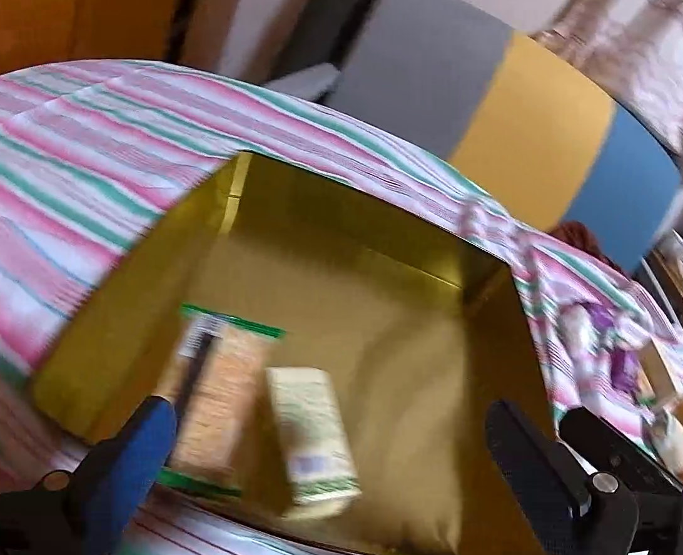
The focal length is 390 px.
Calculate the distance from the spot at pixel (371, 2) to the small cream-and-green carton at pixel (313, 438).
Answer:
114 cm
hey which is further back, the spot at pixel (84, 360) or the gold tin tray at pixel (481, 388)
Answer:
the gold tin tray at pixel (481, 388)
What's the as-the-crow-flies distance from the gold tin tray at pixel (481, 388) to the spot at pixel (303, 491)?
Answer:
19 cm
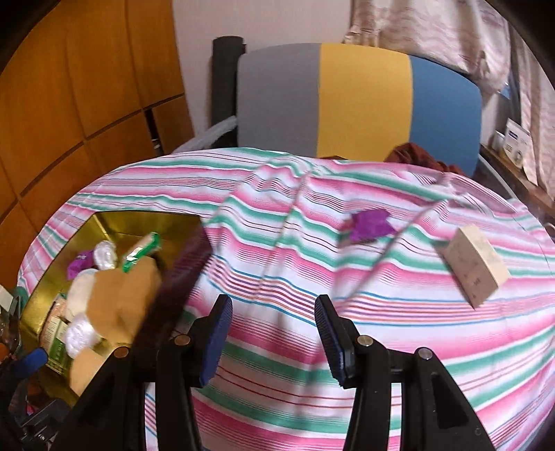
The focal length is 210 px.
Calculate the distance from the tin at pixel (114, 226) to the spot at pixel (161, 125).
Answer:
96 cm
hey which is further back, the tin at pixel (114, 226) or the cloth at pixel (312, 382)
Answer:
the tin
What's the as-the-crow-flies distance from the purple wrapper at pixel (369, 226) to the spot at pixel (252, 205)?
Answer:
17 cm
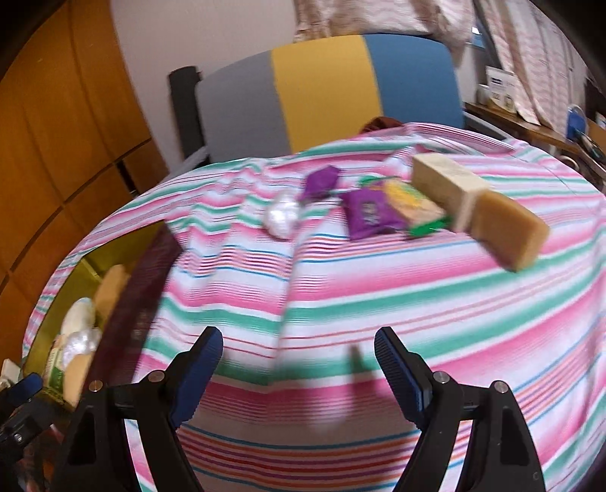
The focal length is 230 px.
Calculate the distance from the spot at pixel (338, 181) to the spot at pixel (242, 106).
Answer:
80 cm
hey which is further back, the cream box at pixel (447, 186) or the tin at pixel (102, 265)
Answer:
the tin
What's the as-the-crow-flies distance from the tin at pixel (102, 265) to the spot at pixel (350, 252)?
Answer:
43 cm
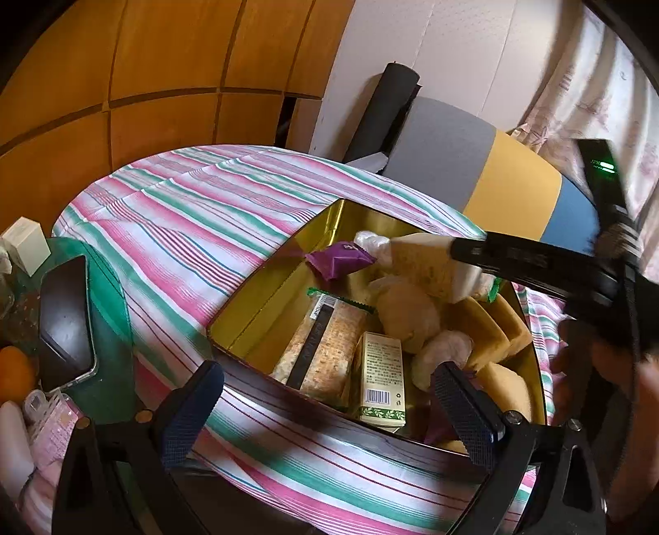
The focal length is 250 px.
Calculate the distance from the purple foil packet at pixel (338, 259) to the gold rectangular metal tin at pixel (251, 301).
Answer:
10 cm
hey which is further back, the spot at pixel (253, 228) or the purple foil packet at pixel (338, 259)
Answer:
the spot at pixel (253, 228)
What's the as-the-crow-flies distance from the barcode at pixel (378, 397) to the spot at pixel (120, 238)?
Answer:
32 cm
